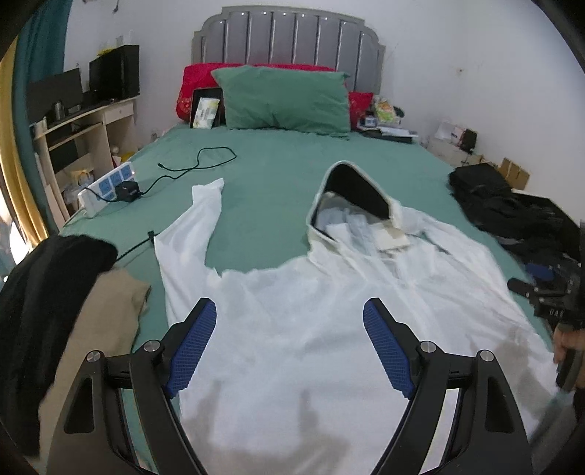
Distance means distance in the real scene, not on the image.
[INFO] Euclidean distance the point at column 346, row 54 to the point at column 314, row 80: 30 in
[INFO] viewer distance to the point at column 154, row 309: 10 in
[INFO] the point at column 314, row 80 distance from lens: 35 in
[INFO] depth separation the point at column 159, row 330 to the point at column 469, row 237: 8 in
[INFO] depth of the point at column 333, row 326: 10 in
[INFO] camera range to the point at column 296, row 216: 17 in
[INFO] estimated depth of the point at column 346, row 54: 49 in
